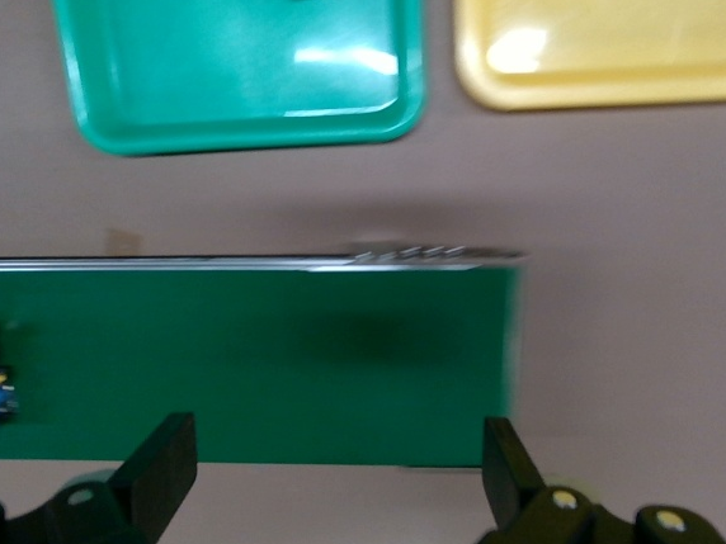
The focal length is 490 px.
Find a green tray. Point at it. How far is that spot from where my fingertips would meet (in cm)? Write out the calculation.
Where the fingertips would meet: pixel (344, 429), depth: about 16.4 cm
Green tray: pixel (234, 57), depth: about 36.0 cm
Ahead = object depth - fingertip depth = 36.0 - 16.4 = 19.6 cm
Right of the fingertips: about -9.4 cm
Down from the fingertips: about -20.2 cm
Total distance = sqrt(ahead^2 + right^2 + down^2) = sqrt(19.6^2 + (-9.4)^2 + (-20.2)^2) = 29.7 cm
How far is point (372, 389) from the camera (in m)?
0.343
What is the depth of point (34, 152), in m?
0.386
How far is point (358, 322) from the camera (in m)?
0.331
